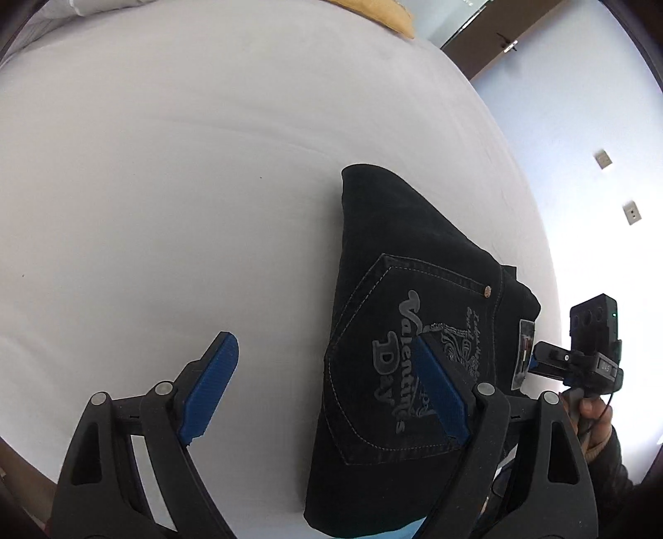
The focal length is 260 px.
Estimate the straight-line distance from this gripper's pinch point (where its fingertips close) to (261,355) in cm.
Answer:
4.1

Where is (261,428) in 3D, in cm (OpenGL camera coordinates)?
(-3.7, -9.4, -12.5)

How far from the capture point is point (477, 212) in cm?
29.8

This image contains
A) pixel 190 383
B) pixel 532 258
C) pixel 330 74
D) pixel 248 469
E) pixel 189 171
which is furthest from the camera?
pixel 532 258

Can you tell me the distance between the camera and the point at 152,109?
0.150 meters

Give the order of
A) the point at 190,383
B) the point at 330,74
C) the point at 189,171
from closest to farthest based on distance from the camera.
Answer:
the point at 190,383 → the point at 189,171 → the point at 330,74

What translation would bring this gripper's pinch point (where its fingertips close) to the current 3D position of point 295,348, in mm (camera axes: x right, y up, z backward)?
(-18, -14, -18)

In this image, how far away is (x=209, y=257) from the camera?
0.467ft

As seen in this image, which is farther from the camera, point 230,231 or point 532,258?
point 532,258

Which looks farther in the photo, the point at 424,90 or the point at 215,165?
the point at 424,90

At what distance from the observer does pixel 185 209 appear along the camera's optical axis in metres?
0.144

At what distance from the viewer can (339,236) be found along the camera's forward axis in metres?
0.188

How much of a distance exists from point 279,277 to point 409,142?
0.238m

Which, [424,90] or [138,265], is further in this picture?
[424,90]

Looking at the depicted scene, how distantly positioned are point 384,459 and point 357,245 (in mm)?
131

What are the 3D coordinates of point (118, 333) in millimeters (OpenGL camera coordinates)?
(-116, -37, -105)

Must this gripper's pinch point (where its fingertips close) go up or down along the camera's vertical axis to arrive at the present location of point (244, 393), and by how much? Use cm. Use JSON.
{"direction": "down", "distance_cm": 3.7}

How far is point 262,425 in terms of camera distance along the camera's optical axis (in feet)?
0.411

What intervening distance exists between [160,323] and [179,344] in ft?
0.054

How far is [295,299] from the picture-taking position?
158 millimetres

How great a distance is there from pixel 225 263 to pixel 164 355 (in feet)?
0.217

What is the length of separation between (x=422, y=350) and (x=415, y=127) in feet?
1.035

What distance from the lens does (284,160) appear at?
18.8 centimetres

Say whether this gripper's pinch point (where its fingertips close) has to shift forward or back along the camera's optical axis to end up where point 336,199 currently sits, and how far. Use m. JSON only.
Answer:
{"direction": "forward", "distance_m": 0.067}

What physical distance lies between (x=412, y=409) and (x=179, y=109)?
0.913ft

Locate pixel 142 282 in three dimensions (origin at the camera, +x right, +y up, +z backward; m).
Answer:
(-0.105, -0.009, -0.120)

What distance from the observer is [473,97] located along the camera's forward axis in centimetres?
62.6
